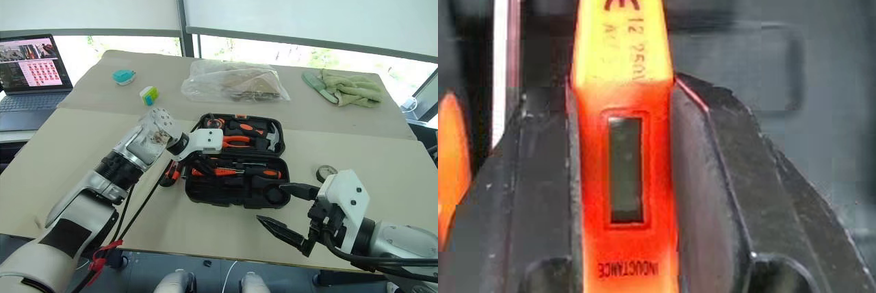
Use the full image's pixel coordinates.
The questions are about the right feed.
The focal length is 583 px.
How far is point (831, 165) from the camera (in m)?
0.121
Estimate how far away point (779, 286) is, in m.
0.060
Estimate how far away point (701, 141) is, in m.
0.076
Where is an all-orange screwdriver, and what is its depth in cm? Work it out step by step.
Location: (617, 47)
Endpoints: (574, 57), (670, 53)
Span in the image = √((670 − 574)² + (57 − 53)²) = 96 px
Real span ≈ 1.5 cm
Distance = focal length × real span ÷ span in the image = 583 × 1.5 ÷ 96 = 9.1 cm
